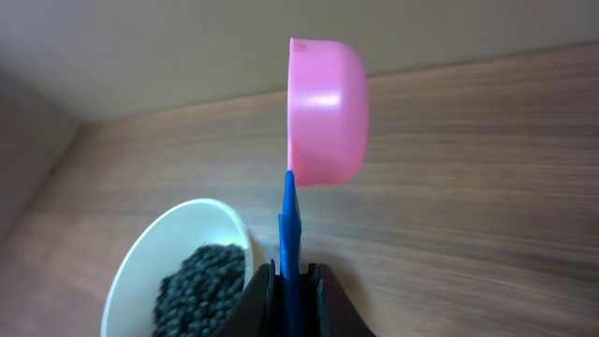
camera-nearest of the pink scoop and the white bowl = The pink scoop
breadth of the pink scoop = 1.4 inches
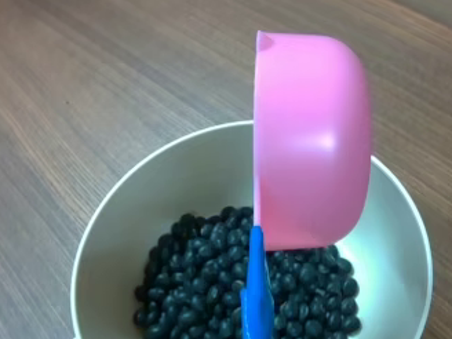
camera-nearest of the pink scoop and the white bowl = The pink scoop
